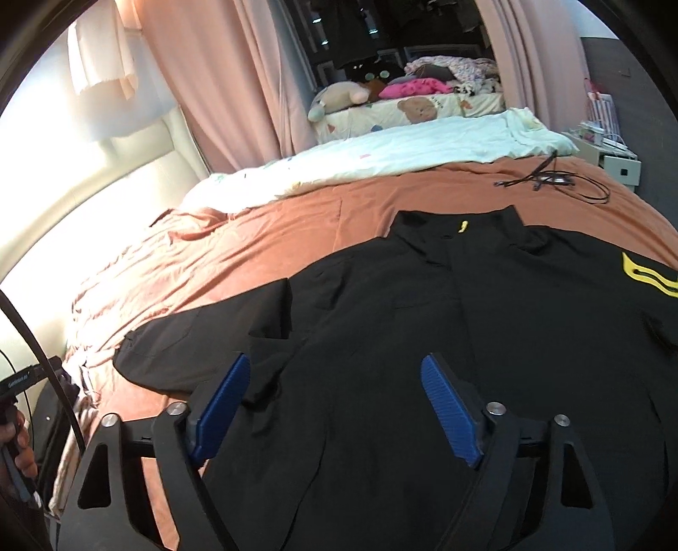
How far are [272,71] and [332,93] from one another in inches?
14.32

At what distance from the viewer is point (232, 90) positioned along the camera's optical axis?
3.813ft

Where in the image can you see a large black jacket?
(424, 322)

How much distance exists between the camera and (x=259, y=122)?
129.4 centimetres

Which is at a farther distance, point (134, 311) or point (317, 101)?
point (317, 101)

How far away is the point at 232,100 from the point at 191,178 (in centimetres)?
54.0

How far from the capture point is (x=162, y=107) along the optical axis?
3.580ft

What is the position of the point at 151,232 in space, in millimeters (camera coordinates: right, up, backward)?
(-577, 161, -678)

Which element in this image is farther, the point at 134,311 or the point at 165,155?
the point at 165,155

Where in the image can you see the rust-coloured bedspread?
(263,237)

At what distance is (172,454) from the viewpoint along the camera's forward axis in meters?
0.045

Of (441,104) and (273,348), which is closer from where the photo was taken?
(273,348)

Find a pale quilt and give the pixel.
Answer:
(382, 157)

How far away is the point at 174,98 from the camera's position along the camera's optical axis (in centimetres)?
113.2

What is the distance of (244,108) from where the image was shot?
124.6 cm

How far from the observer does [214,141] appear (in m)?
1.346

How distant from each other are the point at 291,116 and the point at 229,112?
0.404 m

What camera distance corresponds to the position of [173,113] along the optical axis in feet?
3.856

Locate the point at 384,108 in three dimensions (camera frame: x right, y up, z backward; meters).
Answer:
(0.274, 0.959, -1.201)
